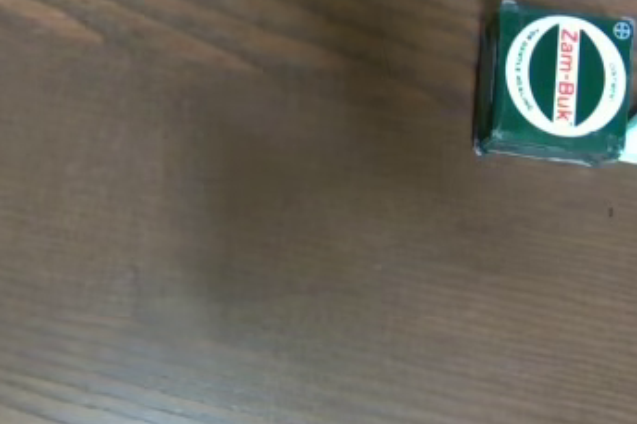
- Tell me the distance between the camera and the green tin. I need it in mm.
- Approx. 265 millimetres.
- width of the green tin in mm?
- Approx. 64 millimetres.
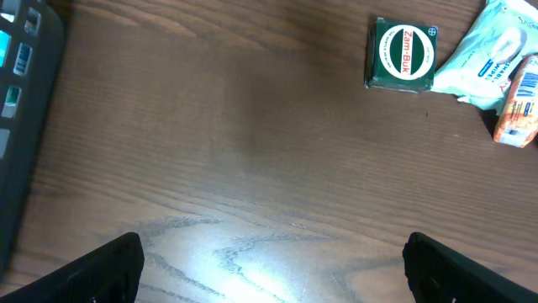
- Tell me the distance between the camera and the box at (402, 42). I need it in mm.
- Approx. 262 millimetres.
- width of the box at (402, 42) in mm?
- Approx. 64 millimetres.
